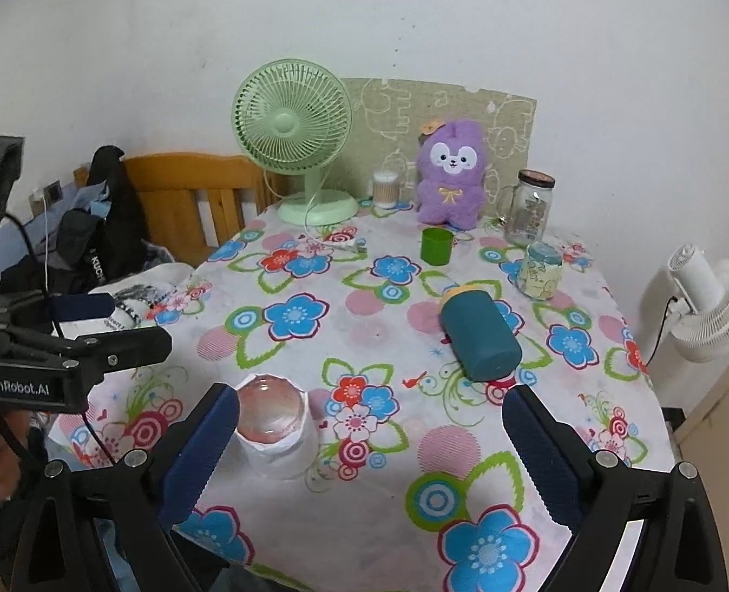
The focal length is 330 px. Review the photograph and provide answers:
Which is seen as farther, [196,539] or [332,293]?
[332,293]

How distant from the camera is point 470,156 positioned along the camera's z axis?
0.587 meters

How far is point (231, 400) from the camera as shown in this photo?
10.3 cm

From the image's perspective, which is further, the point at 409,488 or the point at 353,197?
the point at 353,197

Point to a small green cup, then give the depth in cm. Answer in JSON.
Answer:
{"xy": [437, 245], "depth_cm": 50.9}

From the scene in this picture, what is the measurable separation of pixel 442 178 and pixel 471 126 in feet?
0.453

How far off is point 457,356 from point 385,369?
0.283 feet

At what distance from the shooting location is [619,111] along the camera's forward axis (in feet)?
1.572

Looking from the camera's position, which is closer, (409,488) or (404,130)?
(409,488)

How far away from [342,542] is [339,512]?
0.027 meters

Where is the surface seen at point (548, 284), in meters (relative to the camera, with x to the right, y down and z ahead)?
(0.266, -0.016, 0.432)

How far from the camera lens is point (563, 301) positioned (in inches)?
17.80

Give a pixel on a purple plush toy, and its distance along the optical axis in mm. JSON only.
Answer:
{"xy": [451, 173], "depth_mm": 593}

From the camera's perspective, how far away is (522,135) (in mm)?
590

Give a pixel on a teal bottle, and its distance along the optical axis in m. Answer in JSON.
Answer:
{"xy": [478, 339], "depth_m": 0.328}

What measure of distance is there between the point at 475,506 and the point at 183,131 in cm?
101.9

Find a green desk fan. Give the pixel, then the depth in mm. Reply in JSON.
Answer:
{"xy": [294, 141], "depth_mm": 514}

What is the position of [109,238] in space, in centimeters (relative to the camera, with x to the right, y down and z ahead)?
(-75.0, -16.7, 76.0)

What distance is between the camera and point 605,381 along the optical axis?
12.70 inches

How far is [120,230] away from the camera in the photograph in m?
0.793

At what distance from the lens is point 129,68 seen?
65.1cm
